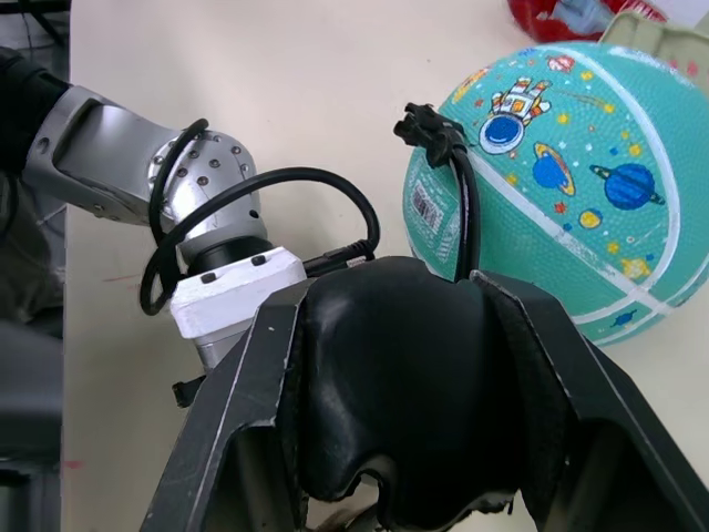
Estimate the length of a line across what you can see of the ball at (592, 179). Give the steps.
Real size ≈ 14.9 cm
Opposite edges: (557, 44), (634, 334)
Apparent size = √((634 − 557)² + (334 − 44)²) = 300 px
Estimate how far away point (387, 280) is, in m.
0.079
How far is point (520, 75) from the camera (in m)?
0.209
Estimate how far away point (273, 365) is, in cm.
6.5
